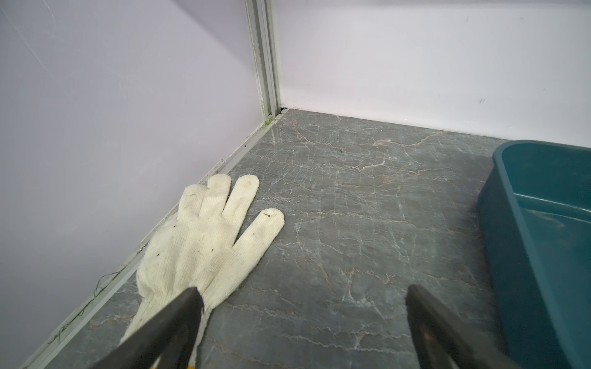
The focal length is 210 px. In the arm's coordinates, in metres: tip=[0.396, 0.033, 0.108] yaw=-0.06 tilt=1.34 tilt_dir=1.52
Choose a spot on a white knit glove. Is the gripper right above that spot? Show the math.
White knit glove: pixel (194, 255)
Where the gripper would land: (302, 359)
Gap right in the image ≈ -0.109 m
Gap up in the image ≈ 0.080 m
Image right, in the arm's axes = (cos(yaw), sin(yaw)) = (cos(-0.06), sin(-0.06)) = (0.998, -0.060)
Image up, in the arm's axes = (-sin(yaw), cos(yaw)) = (0.060, 0.998)
Move = gap right * image right + gap up * image up = -0.109 * (0.998, -0.060) + 0.080 * (0.060, 0.998) = (-0.104, 0.086) m
Target = tip + move = (0.396, 0.033) + (-0.104, 0.086) = (0.292, 0.119) m
Distance to move = sqrt((-0.104)^2 + 0.086^2) = 0.135 m
Lined up (within 0.02 m)? 0.135 >= 0.02, so no
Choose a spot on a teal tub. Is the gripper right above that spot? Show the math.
Teal tub: pixel (534, 199)
Where the gripper would land: (302, 359)
Gap right in the image ≈ 0.265 m
Gap up in the image ≈ 0.125 m
Image right, in the arm's axes = (cos(yaw), sin(yaw)) = (cos(-0.06), sin(-0.06)) = (0.998, -0.060)
Image up, in the arm's axes = (-sin(yaw), cos(yaw)) = (0.060, 0.998)
Move = gap right * image right + gap up * image up = 0.265 * (0.998, -0.060) + 0.125 * (0.060, 0.998) = (0.272, 0.109) m
Target = tip + move = (0.396, 0.033) + (0.272, 0.109) = (0.668, 0.142) m
Distance to move = sqrt(0.272^2 + 0.109^2) = 0.293 m
Lined up (within 0.02 m)? 0.293 >= 0.02, so no
